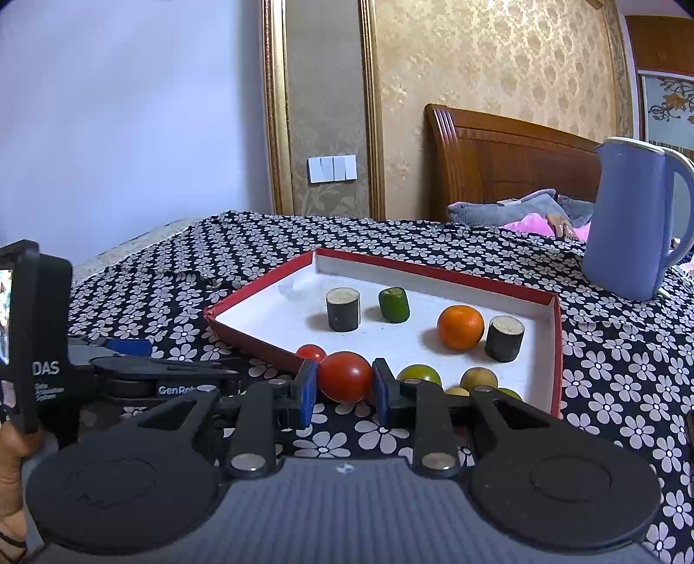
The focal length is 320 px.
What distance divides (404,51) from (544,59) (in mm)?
973

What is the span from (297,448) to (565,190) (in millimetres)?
1854

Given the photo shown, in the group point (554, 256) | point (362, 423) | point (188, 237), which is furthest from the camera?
point (188, 237)

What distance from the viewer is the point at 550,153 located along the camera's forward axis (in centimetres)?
131.6

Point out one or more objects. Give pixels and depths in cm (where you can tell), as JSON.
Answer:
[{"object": "red tray", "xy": [442, 271], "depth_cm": 35.6}, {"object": "red tomato", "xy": [346, 375], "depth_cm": 13.4}, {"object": "blue kettle", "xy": [631, 221]}, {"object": "wooden headboard", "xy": [498, 152], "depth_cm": 121.5}]

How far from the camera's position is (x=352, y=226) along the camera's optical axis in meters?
0.68

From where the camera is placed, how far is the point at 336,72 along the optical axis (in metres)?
0.95

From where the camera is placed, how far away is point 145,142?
2.799ft

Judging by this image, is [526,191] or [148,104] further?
[526,191]

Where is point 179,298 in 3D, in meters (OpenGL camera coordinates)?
(-0.230, -0.013, -0.414)

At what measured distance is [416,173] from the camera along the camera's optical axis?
122.6cm

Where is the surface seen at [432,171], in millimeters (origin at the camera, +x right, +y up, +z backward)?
(361, 481, -1228)

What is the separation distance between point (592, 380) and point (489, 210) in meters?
1.04

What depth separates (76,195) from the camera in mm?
762

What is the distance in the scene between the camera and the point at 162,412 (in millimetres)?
70

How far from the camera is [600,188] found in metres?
0.37

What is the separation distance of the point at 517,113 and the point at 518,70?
246 millimetres

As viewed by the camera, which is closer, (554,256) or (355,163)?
(554,256)
